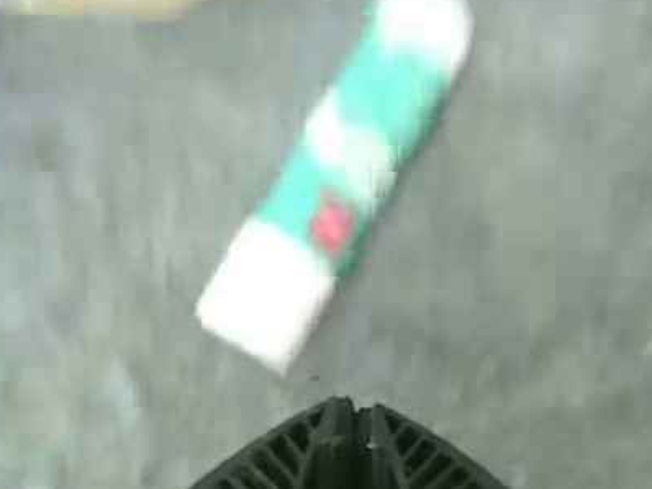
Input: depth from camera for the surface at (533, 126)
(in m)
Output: 0.170
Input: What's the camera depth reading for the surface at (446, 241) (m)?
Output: 0.164
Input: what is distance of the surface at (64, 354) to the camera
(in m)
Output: 0.161
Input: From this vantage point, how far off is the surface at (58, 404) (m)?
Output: 0.159
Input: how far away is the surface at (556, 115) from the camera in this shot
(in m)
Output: 0.170
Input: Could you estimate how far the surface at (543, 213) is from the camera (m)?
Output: 0.165
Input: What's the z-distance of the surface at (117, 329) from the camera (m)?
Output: 0.162
